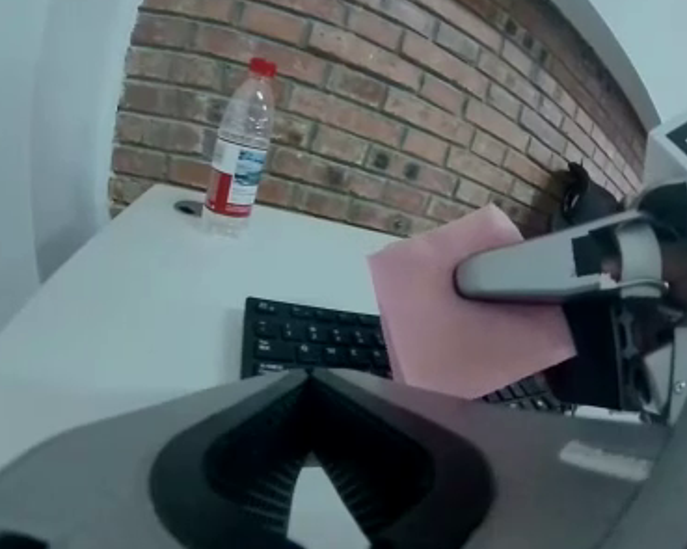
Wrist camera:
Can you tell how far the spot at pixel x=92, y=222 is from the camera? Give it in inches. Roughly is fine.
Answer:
15
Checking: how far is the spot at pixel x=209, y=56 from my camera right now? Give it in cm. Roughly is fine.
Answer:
35
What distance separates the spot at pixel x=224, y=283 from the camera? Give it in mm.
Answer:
265
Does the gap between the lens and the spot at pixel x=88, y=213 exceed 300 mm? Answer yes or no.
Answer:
yes
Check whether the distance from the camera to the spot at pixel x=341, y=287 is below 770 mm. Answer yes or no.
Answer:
yes
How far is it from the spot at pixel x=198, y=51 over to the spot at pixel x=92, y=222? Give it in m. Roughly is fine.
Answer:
0.37
